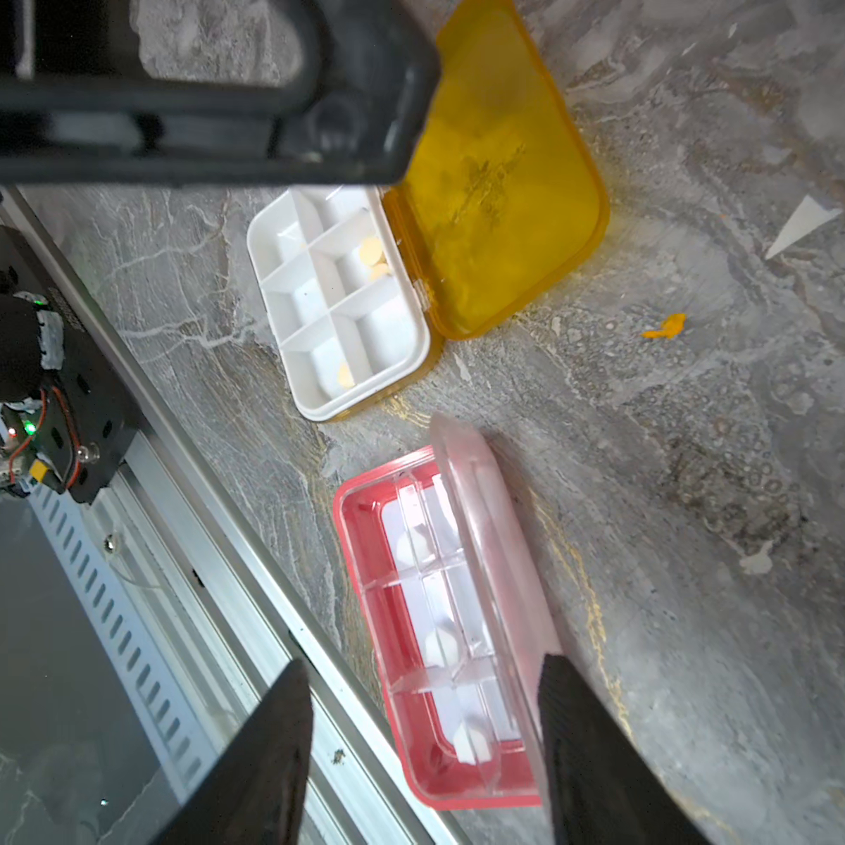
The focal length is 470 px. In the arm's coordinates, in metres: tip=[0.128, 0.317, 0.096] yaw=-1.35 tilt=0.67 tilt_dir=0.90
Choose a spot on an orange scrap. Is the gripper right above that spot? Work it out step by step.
Orange scrap: at (670, 327)
Going straight down, the gripper lands at: (528, 586)
Offset right in the image ≈ 0.044 m
Offset up in the image ≈ 0.080 m
Image right, in the arm's axes = (cos(yaw), sin(yaw)) = (cos(-1.35), sin(-1.35)) = (0.219, -0.976)
Image up, in the arm's axes = (-sin(yaw), cos(yaw)) = (0.976, 0.219)
Move = offset right × image right + offset up × image up = 0.044 × (0.219, -0.976) + 0.080 × (0.976, 0.219) = (0.088, -0.025) m
Target = tip + move = (0.128, 0.317) + (0.088, -0.025) = (0.216, 0.292) m
Distance to move = √(0.088² + (-0.025)²) = 0.091 m
Lined up (within 0.02 m)? 0.091 ≥ 0.02, so no
